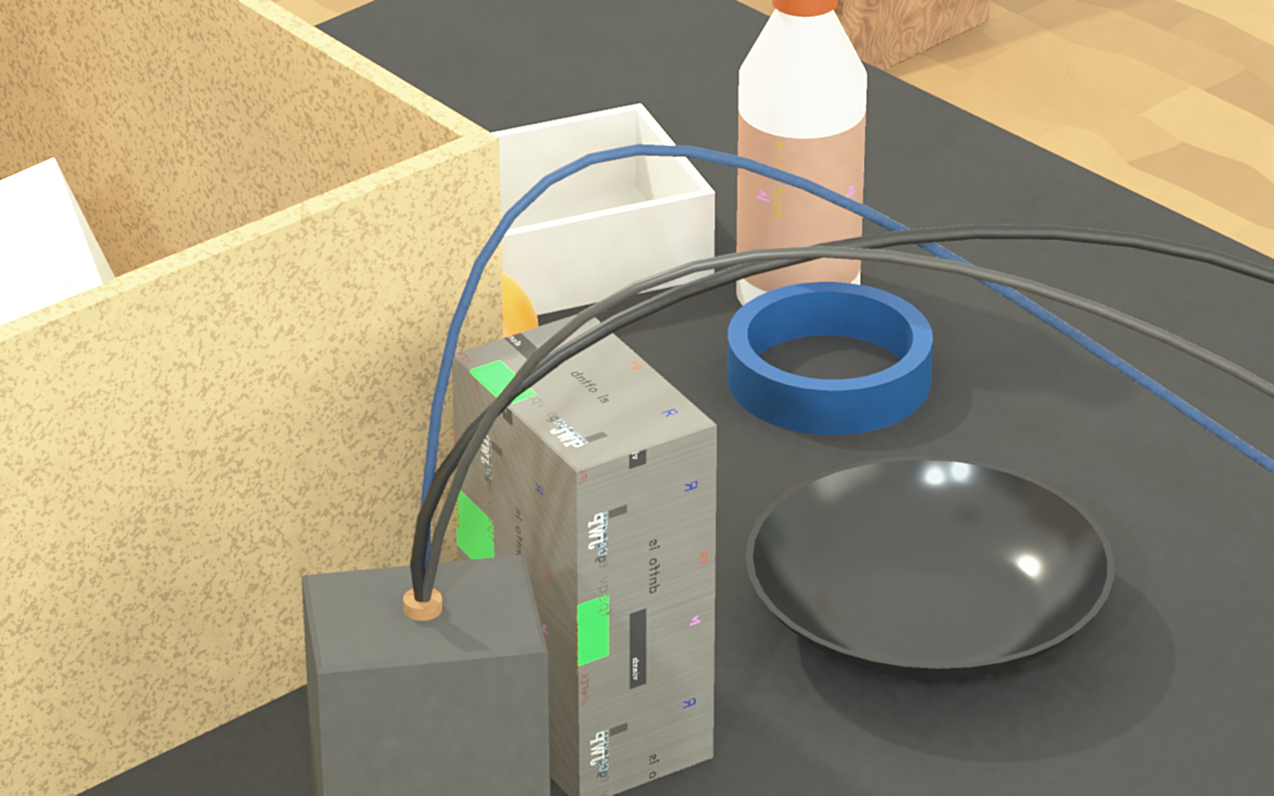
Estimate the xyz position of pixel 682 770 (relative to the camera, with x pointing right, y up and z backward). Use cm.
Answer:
(1.8, -15.0, -173.1)

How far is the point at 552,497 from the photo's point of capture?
164.7cm

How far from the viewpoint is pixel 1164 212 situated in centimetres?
210.2

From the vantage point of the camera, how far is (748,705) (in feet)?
5.797

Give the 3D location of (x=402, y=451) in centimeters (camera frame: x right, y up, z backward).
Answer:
(-9.6, -2.2, -175.8)

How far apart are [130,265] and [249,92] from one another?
0.170 meters

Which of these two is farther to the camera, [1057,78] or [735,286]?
[1057,78]

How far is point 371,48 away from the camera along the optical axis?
224.4 cm

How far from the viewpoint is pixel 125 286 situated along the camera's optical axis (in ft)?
5.326

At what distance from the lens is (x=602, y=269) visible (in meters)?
2.023

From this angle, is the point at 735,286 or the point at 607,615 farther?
the point at 735,286

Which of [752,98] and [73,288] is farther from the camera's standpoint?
[752,98]

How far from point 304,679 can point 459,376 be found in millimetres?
166

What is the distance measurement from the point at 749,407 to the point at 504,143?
0.695 ft

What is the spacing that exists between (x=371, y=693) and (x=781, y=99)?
51.3 cm

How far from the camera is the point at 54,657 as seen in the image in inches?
66.04

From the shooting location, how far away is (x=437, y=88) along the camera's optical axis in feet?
7.245
